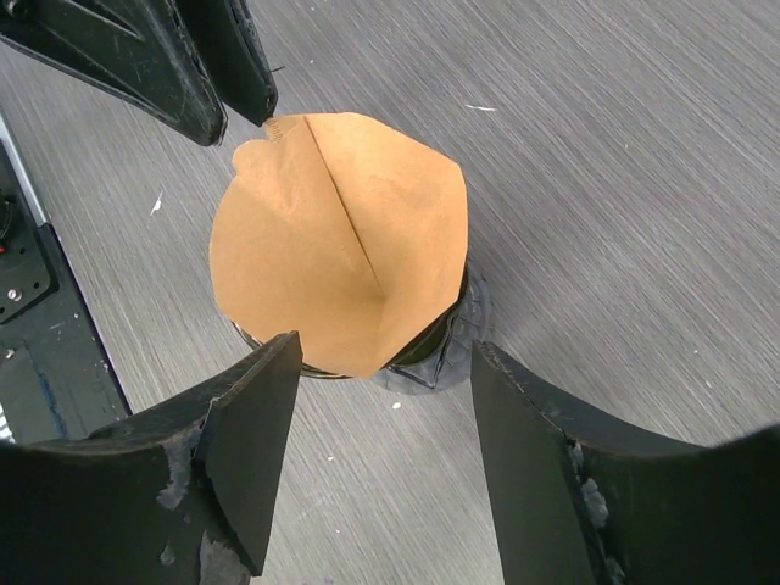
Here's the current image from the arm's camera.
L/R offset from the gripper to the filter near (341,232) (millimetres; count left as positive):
18
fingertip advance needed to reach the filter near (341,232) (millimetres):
62
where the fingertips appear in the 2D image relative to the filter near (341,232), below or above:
below
